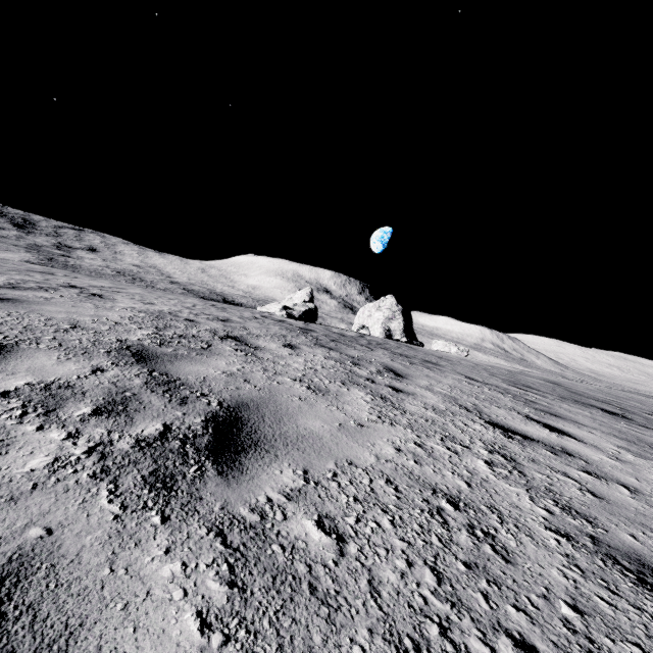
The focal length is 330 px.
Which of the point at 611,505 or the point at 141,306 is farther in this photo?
the point at 141,306

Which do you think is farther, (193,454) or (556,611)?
(193,454)

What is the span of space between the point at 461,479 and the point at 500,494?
0.24 metres

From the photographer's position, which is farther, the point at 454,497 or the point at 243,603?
the point at 454,497

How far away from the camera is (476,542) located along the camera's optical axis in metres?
1.57

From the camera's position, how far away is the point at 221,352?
13.9 feet

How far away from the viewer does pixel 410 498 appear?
182cm

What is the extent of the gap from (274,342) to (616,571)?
17.0 feet

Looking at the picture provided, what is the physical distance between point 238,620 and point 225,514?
448 mm

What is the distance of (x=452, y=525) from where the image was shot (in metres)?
1.65

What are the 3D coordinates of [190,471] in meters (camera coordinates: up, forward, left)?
(-0.71, 1.59, 0.66)

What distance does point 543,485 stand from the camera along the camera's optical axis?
2.39 metres

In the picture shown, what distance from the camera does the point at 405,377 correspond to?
5.52m

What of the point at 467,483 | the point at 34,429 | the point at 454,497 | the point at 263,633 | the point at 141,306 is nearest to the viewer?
the point at 263,633

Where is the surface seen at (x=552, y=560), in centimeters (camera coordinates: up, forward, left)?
(-112, 156, -108)

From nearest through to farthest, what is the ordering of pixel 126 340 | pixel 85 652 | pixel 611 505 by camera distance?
1. pixel 85 652
2. pixel 611 505
3. pixel 126 340

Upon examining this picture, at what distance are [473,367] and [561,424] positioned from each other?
7457mm

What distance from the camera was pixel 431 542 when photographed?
1.50 m

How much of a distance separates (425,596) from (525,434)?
3096 mm

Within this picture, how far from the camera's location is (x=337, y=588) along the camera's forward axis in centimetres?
114

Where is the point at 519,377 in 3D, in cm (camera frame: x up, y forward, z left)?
(-189, 1223, -724)

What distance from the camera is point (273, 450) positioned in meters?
2.00

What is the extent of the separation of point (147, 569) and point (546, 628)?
55.1 inches
